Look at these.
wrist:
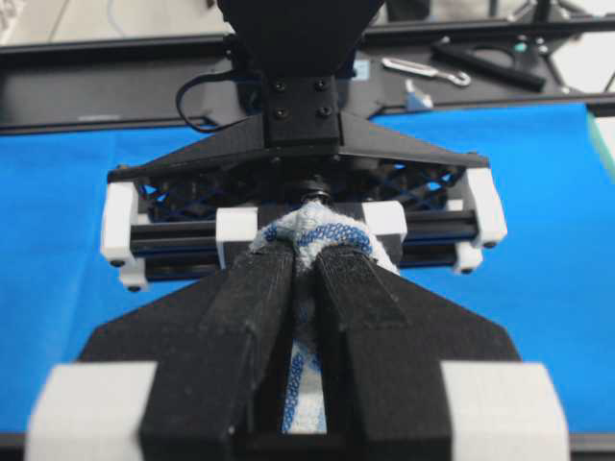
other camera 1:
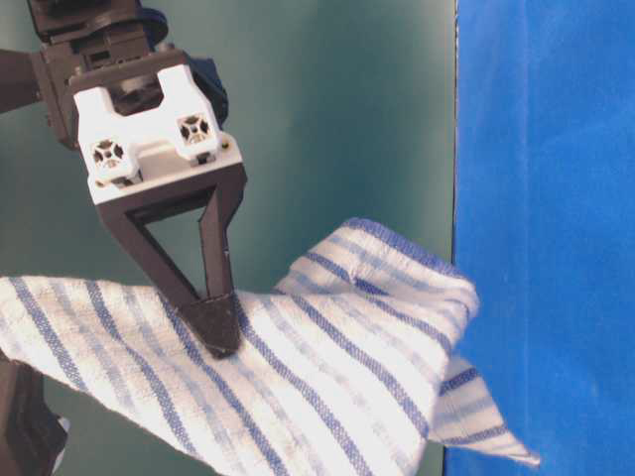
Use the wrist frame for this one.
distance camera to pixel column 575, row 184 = 602 mm
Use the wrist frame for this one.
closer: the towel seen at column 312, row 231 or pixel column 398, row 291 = pixel column 398, row 291
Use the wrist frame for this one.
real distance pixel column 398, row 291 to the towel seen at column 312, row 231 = 38 mm
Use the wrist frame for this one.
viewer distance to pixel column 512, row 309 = 503 mm
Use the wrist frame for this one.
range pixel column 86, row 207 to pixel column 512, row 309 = 413 mm
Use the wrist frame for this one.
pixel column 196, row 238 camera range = 228 mm
